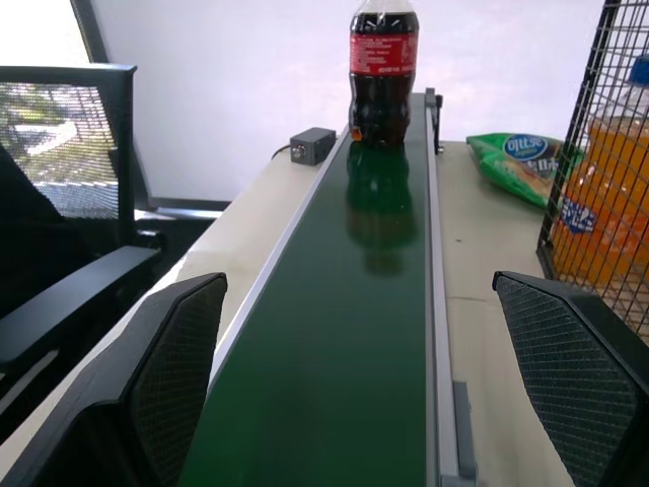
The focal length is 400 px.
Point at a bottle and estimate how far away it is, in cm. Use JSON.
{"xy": [383, 24], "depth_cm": 32.2}
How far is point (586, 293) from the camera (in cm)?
7.7
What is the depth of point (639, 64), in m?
0.249
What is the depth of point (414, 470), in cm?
12.0
